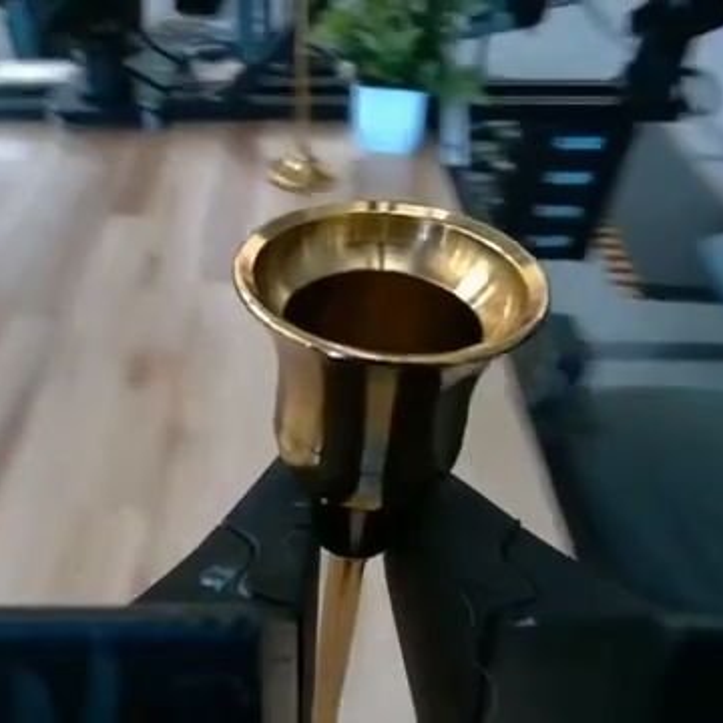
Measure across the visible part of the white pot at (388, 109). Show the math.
True size ≈ 6.2 cm
Opposite edges: (384, 151), (390, 89)
Size in the image = √((390 - 384)² + (151 - 89)²) = 62 px
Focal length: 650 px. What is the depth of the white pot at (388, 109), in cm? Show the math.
Distance = focal length × true size / size in the image = 650 × 6.2 / 62 = 65.0 cm
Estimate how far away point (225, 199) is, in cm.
74.5
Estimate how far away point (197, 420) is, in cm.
46.3
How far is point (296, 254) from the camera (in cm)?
9.1
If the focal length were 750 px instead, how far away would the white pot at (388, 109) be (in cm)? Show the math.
Distance = focal length × true size / size in the image = 750 × 6.2 / 62 = 75.0 cm
